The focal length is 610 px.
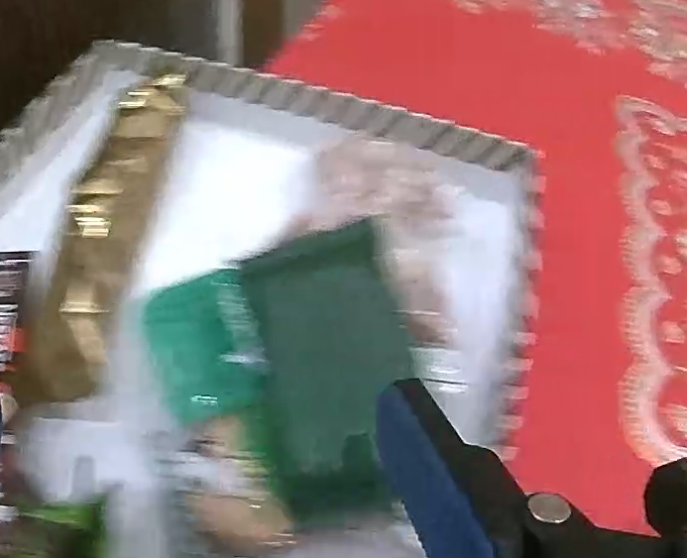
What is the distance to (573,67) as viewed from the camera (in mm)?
405

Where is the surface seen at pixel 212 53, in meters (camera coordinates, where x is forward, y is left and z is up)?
(0.738, 0.162, 0.294)

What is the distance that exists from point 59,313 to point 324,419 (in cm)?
9.6

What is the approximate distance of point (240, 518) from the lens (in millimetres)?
167

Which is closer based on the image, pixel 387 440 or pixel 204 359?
pixel 387 440

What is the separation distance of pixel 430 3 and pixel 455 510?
1.392 feet

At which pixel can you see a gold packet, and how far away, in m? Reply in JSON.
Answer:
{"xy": [111, 256], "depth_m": 0.218}

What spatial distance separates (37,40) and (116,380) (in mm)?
354

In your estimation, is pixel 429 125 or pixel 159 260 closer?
pixel 159 260

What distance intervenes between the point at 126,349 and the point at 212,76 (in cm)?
14.2

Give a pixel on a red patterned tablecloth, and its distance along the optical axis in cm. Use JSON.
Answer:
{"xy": [567, 97], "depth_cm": 37.7}

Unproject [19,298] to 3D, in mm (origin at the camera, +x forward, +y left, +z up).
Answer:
(205, 120, -9)

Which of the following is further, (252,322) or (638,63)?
(638,63)

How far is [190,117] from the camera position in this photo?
29.3cm

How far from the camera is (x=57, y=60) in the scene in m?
0.454

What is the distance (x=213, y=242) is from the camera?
25.2 centimetres

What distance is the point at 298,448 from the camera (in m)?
0.172

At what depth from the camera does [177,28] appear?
642 millimetres

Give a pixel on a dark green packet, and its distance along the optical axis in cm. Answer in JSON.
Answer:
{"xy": [319, 335], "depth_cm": 18.7}

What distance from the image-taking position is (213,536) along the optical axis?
16.6cm
